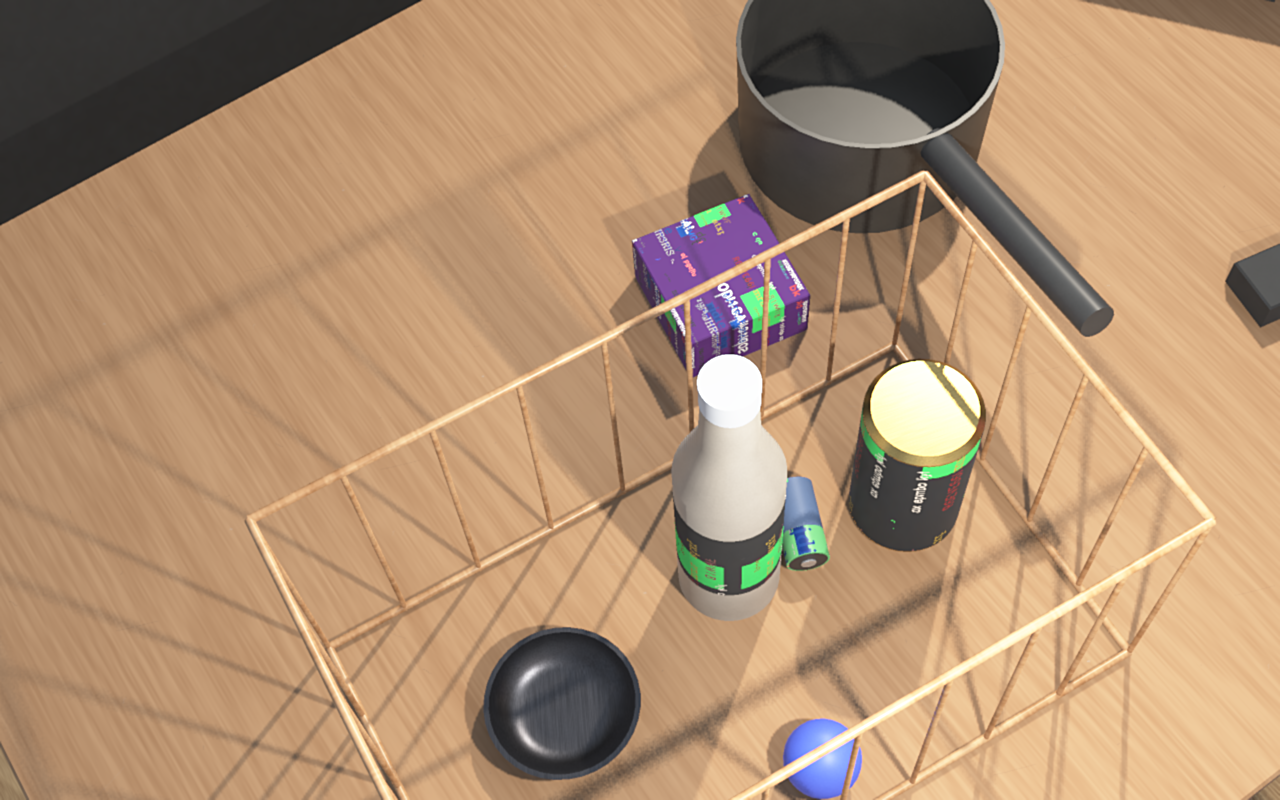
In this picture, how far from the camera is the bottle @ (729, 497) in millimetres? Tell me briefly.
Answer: About 806 mm from the camera.
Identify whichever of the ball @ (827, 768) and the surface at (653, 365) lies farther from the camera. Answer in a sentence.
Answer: I'd go with the surface at (653, 365).
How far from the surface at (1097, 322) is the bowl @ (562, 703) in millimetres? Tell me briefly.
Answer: Best guess: 369 mm.
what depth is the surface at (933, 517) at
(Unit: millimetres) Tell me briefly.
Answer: About 911 mm from the camera.
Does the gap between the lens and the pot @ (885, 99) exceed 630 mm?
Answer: Yes
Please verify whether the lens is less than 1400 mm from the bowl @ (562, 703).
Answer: Yes
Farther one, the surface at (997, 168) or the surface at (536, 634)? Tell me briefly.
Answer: the surface at (997, 168)
